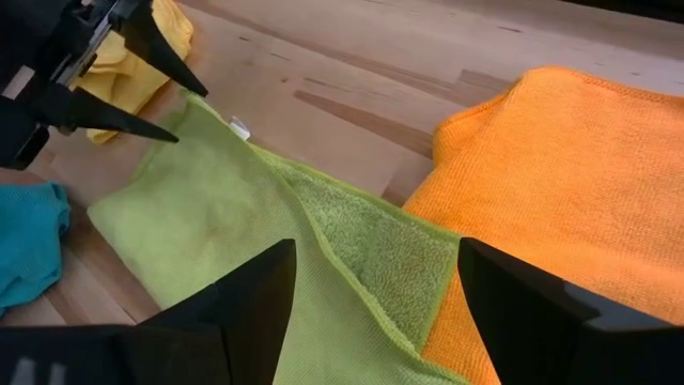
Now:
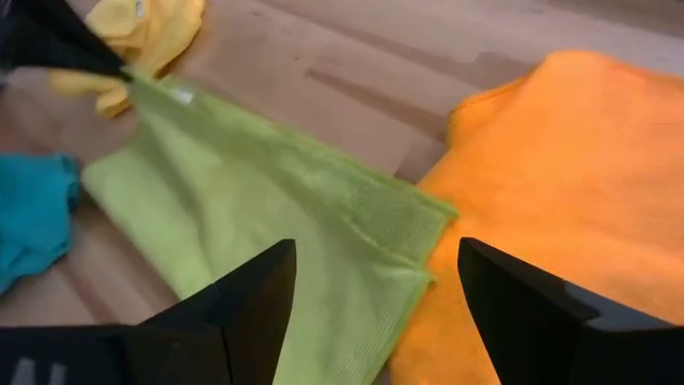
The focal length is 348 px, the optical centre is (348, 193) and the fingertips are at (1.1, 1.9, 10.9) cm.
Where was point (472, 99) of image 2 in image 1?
[456, 117]
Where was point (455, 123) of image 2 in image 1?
[441, 140]
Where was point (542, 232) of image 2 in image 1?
[531, 244]
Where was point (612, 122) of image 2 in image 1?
[592, 135]
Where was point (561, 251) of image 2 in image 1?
[550, 262]
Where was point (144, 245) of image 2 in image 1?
[145, 273]
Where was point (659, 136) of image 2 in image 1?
[637, 148]
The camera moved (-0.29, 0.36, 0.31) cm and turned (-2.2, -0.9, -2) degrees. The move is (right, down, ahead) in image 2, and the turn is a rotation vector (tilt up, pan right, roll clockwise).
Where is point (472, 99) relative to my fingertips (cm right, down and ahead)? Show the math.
In image 1: (456, 117)
Lens distortion: small
Corrected for the turn = (456, 117) rotated by (2.2, 0.9, 2) degrees = (466, 106)
Disparity in y = 106 − 99 = 7 px, too small to triangulate
Depth by eye ≈ 21.6 cm
Right of the camera = (x − centre x) × depth ÷ focal length = (472 − 348) × 21.6 ÷ 348 = 7.7 cm
Down from the camera = (y − centre y) × depth ÷ focal length = (99 − 193) × 21.6 ÷ 348 = -5.8 cm
Offset = (right, down, depth) − fingertips = (7.7, -5.8, 21.6) − (1.1, 1.9, 10.9) = (6.6, -7.7, 10.7) cm
Would closing now pinch that exact spot? no
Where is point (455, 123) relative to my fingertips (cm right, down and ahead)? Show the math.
In image 1: (441, 140)
Lens distortion: small
Corrected for the turn = (441, 140) rotated by (2.2, 0.9, 2) degrees = (450, 129)
Disparity in y = 129 − 123 = 6 px, too small to triangulate
Depth by eye ≈ 21.6 cm
Right of the camera = (x − centre x) × depth ÷ focal length = (455 − 348) × 21.6 ÷ 348 = 6.6 cm
Down from the camera = (y − centre y) × depth ÷ focal length = (123 − 193) × 21.6 ÷ 348 = -4.3 cm
Offset = (right, down, depth) − fingertips = (6.6, -4.3, 21.6) − (1.1, 1.9, 10.9) = (5.5, -6.2, 10.7) cm
Would closing now pinch that exact spot? no
